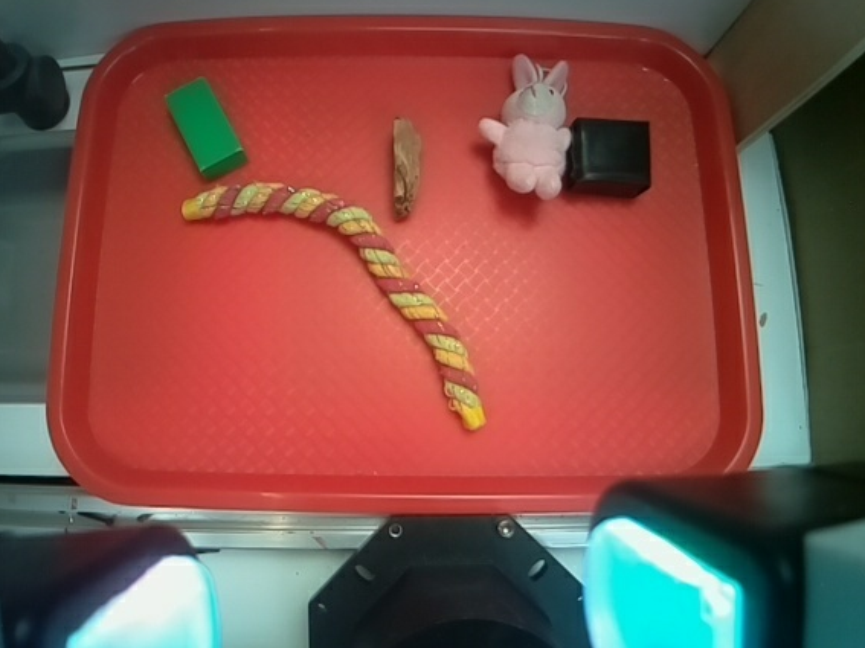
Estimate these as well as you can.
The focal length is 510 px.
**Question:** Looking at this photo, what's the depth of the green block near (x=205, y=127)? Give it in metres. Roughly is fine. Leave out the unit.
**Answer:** 0.30

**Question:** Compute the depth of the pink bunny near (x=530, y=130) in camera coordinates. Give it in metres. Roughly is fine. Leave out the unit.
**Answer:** 0.28

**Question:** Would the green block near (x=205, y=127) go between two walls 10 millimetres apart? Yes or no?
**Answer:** No.

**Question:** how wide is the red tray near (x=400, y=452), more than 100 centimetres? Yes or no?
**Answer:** No.

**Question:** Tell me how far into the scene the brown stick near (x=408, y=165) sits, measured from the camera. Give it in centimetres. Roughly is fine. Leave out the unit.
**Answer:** 28

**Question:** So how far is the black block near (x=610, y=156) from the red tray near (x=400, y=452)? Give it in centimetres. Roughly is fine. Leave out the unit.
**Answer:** 21

